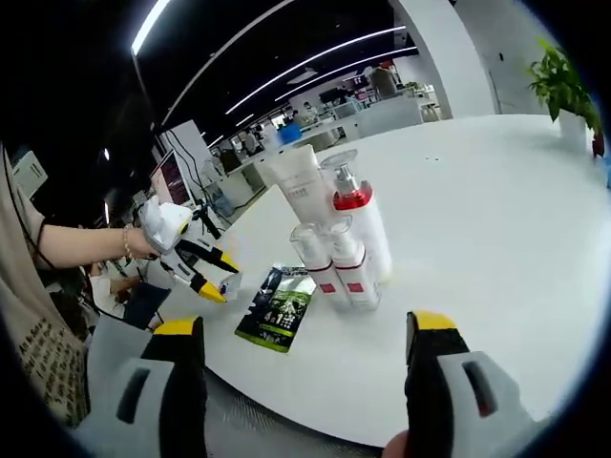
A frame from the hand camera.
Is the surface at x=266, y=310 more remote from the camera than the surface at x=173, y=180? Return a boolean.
false
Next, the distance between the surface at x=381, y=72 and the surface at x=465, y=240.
approx. 405.3 cm
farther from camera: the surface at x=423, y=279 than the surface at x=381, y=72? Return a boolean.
false
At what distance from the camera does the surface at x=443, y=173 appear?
approx. 37.3 cm
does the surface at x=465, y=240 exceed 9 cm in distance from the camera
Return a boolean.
true
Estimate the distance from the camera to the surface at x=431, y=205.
approx. 30.8 cm
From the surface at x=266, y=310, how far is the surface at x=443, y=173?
approx. 46.5 cm
